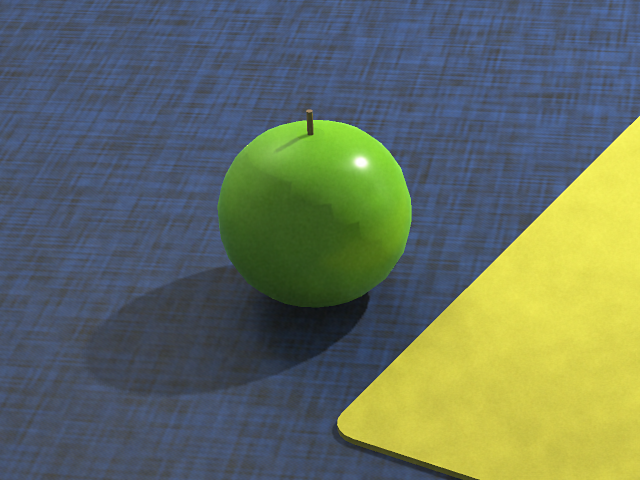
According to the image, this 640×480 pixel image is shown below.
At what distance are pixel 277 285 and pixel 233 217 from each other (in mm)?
32

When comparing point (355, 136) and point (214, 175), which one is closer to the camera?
point (355, 136)

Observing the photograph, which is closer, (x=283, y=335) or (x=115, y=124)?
(x=283, y=335)

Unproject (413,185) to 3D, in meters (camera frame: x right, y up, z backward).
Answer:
(0.041, 0.024, -0.931)

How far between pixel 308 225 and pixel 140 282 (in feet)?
0.33

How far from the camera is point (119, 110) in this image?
1007 mm

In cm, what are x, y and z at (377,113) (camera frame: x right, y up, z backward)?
(2.7, 6.0, -99.3)

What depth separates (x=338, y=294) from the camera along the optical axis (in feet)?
2.70

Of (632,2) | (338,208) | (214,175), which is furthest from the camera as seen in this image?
(632,2)

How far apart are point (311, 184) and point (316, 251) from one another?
0.03 m

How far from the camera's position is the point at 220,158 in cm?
96.1

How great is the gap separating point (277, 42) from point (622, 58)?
0.568 feet

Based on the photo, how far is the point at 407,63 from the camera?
3.404 feet

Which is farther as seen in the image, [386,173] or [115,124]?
[115,124]

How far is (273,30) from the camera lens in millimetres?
1077

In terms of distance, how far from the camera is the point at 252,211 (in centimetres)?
81.2

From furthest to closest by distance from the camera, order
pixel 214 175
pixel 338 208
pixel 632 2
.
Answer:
1. pixel 632 2
2. pixel 214 175
3. pixel 338 208

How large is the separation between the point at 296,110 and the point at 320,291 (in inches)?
7.78

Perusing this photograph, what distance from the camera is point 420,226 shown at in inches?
35.45

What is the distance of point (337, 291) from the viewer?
821 mm

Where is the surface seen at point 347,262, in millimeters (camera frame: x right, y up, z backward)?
(11, -9, -812)

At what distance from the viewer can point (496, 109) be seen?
0.99 meters
